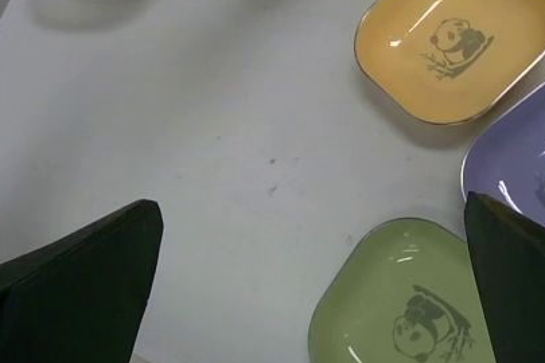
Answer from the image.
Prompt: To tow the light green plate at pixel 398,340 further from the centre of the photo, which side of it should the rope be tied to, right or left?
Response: Right.

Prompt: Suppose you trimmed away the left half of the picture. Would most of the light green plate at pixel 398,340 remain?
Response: Yes.

